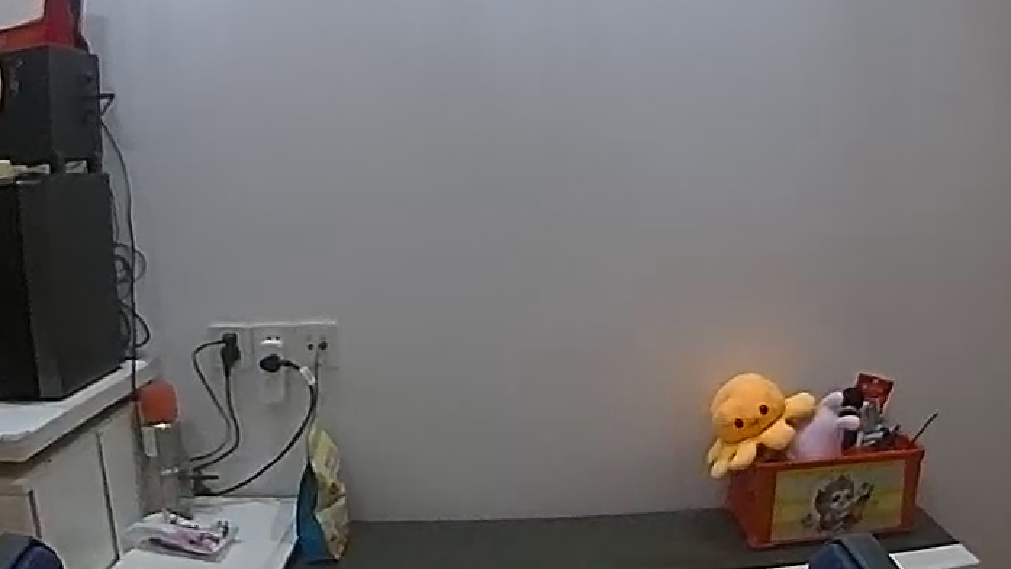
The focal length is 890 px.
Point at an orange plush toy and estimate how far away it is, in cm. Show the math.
Position in the image: (757, 418)
Edges: (738, 470), (772, 383)
Span in pixels = sqrt((772 - 738)^2 + (470 - 383)^2) = 93 px
True span: about 15.5 cm
Depth = focal length * true span / span in pixels = 890 * 15.5 / 93 = 148.3 cm
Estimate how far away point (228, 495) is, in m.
1.639
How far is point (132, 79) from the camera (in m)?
1.586
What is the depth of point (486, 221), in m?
1.561
